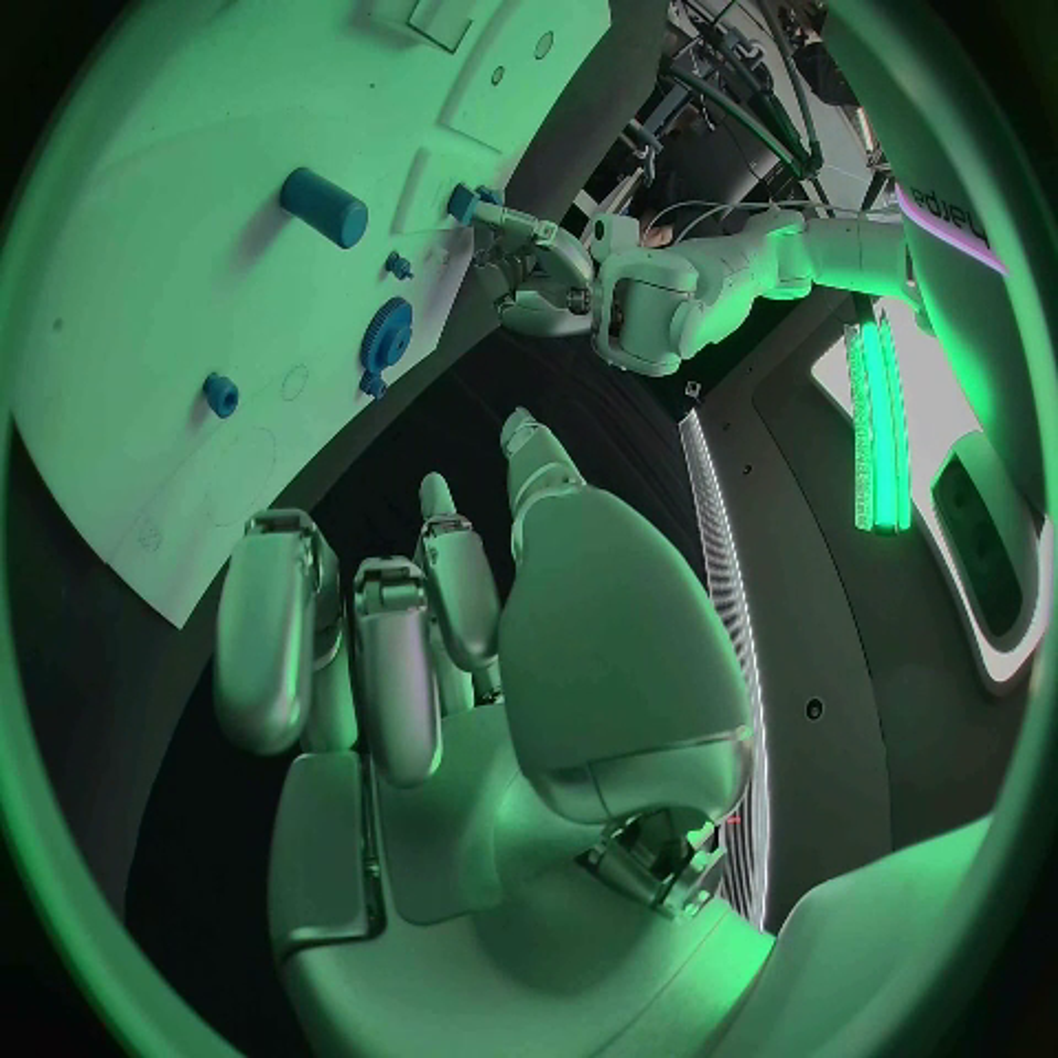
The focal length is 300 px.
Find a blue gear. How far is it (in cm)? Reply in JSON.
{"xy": [386, 336], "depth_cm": 21.6}
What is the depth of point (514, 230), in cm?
20.6
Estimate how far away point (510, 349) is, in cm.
149.3
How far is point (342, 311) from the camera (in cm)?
16.0
